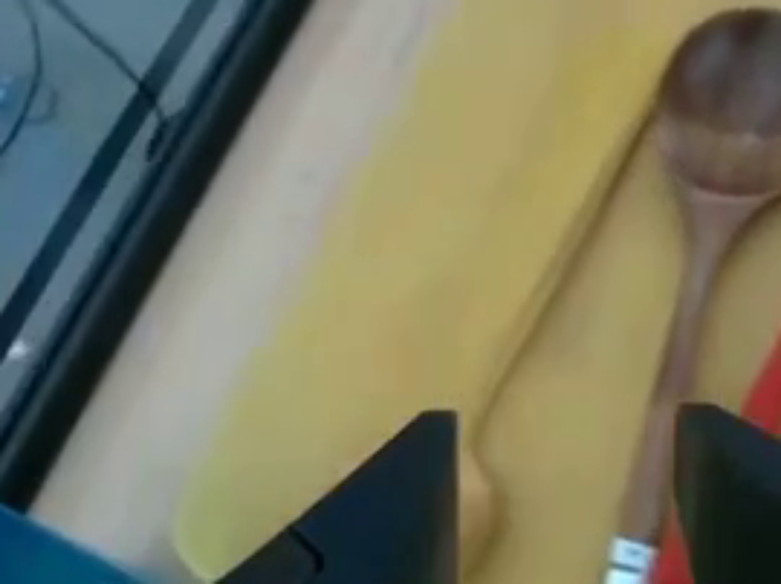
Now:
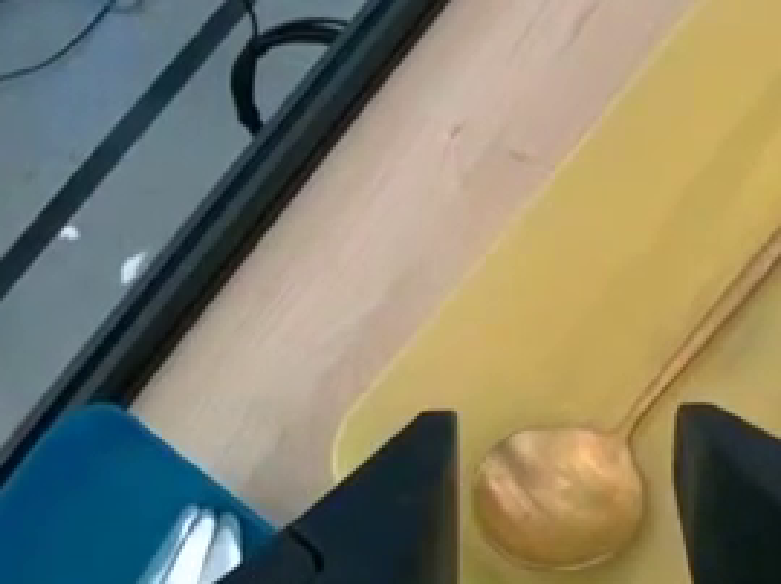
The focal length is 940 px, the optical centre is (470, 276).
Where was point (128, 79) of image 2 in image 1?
[52, 188]
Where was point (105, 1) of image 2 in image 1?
[17, 116]
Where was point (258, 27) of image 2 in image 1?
[163, 116]
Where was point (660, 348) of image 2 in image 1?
[503, 349]
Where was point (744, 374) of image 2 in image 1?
[581, 358]
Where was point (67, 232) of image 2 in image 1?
[16, 349]
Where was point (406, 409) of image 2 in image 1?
[255, 453]
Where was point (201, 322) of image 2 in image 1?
[87, 411]
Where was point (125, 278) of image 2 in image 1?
hidden
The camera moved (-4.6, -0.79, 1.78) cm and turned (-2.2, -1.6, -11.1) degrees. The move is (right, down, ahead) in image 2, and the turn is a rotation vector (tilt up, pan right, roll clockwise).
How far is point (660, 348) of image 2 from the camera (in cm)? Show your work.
Match in image 1: (503, 349)
Lens distortion: small
Without the rotation = (503, 349) rotated by (2.2, 1.6, 11.1) degrees = (518, 321)
Disparity in x = 518 - 660 = -142 px
Pixels from centre = 518 - 470 = 48 px
Depth = (focal length * move right - pixels from centre * move ahead) / disparity = (940 * (-4.6) - 48 * 1.78) / (-142) = (-4324 - 85.44) / (-142) = -4409.44 / (-142) = 31.1 cm
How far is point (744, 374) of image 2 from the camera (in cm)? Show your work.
Match in image 1: (581, 358)
Lens distortion: small
Without the rotation = (581, 358) rotated by (2.2, 1.6, 11.1) degrees = (593, 345)
Disparity in x = 593 - 744 = -151 px
Pixels from centre = 593 - 470 = 123 px
Depth = (focal length * move right - pixels from centre * move ahead) / disparity = (940 * (-4.6) - 123 * 1.78) / (-151) = (-4324 - 218.94) / (-151) = -4542.94 / (-151) = 30.1 cm
